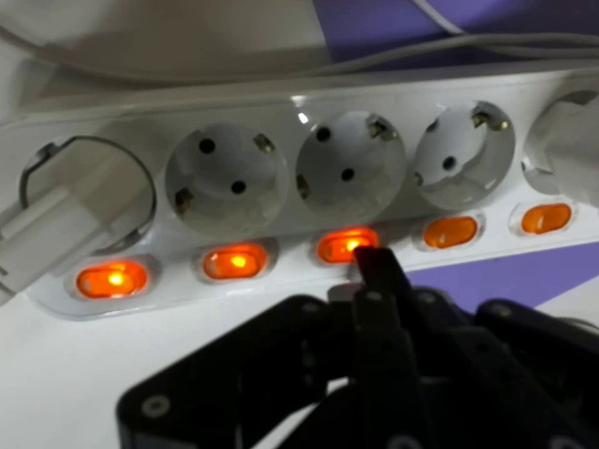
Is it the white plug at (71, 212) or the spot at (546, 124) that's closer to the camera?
Should be the white plug at (71, 212).

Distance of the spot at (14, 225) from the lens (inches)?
Somewhere near 4.7in.

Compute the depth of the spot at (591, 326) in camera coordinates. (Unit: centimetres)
Depth: 27.8cm.

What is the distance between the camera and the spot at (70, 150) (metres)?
Looks like 0.131m.

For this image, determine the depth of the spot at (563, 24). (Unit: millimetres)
About 195mm.

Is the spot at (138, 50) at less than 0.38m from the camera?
yes

